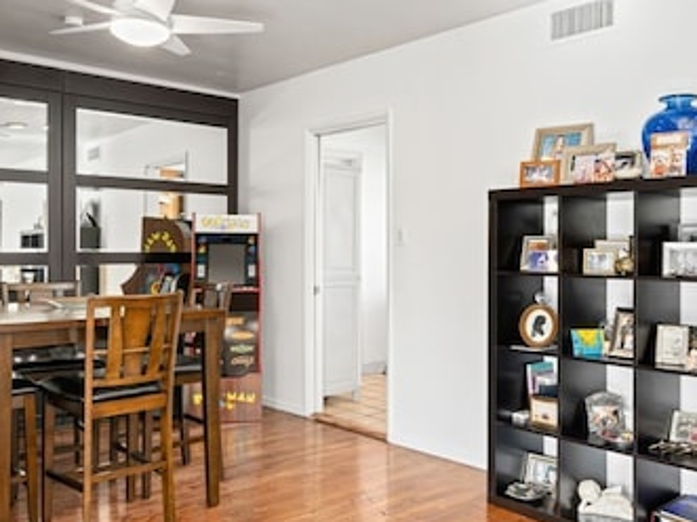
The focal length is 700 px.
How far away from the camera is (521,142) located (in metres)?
3.95

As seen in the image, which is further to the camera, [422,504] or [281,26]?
[281,26]

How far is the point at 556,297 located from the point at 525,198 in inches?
19.2

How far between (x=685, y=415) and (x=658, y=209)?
0.88 m

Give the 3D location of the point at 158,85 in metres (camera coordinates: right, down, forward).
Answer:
(-1.44, -1.32, 5.20)

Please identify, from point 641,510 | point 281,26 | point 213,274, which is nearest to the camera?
point 641,510

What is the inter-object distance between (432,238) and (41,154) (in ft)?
8.72

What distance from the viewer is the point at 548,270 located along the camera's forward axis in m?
3.39

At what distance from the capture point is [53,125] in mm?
4602

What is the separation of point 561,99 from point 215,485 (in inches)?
103

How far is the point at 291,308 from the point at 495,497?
2.38m

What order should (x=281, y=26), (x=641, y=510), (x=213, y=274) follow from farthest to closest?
(x=213, y=274)
(x=281, y=26)
(x=641, y=510)

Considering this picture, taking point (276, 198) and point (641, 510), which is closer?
point (641, 510)

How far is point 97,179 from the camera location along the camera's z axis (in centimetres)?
482

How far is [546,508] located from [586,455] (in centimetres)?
31

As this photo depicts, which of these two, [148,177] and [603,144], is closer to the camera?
[603,144]

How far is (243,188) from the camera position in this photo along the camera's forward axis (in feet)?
18.9

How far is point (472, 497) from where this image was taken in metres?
3.58

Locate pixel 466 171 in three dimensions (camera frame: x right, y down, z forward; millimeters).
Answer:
(650, -505, 4171)

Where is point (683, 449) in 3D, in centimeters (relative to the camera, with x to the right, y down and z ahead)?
(136, 79, 309)

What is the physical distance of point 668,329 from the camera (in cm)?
310

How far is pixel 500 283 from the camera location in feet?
11.6

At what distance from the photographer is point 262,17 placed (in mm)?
3977
